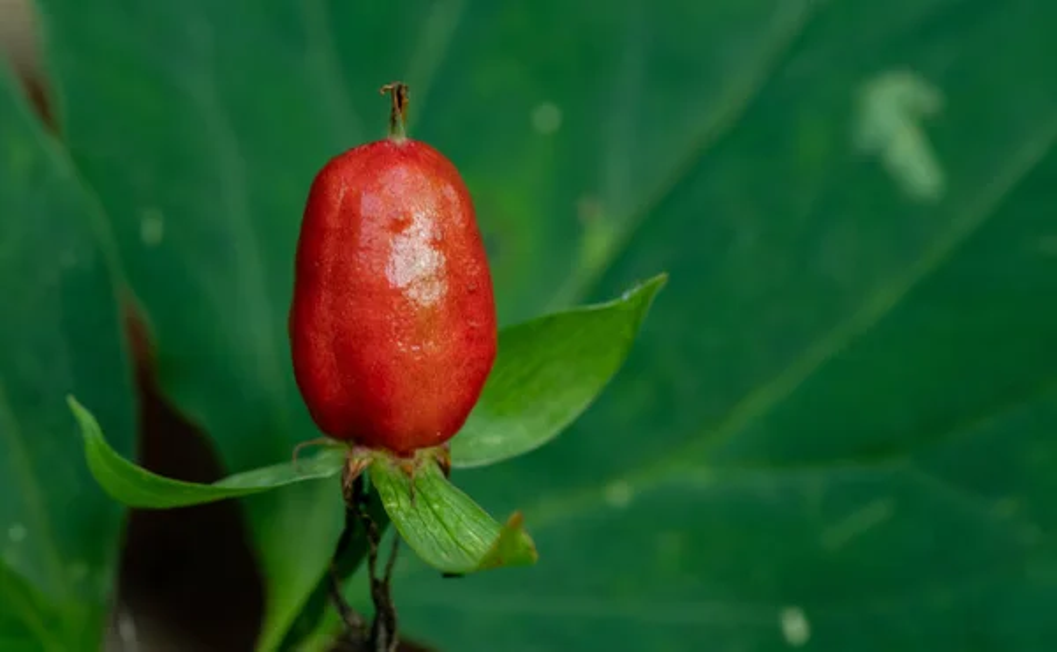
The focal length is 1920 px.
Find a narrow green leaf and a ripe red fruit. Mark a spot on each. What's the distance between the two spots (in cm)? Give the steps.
Narrow green leaf: at (182, 492), depth ≈ 11.0 cm
Ripe red fruit: at (391, 296), depth ≈ 11.0 cm
Difference across the image ≈ 1.6 cm
Depth difference = 11.0 - 11.0 = 0.0 cm
Distance = √(difference across the image² + depth difference²) = √(1.6² + 0.0²) = 1.6 cm
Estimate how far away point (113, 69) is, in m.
0.165
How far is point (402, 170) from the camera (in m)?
0.109
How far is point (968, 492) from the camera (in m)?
0.163
